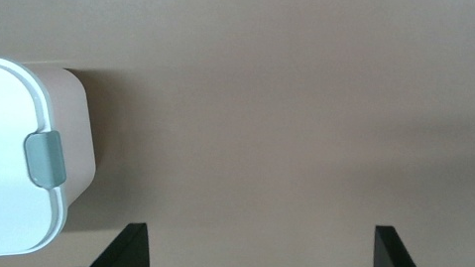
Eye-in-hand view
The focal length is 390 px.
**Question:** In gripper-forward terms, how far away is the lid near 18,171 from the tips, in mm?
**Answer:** 271

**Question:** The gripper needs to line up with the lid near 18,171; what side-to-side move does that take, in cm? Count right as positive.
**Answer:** -30.0

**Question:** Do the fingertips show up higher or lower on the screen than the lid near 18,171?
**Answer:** lower

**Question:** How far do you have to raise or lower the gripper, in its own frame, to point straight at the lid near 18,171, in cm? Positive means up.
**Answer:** -5.8

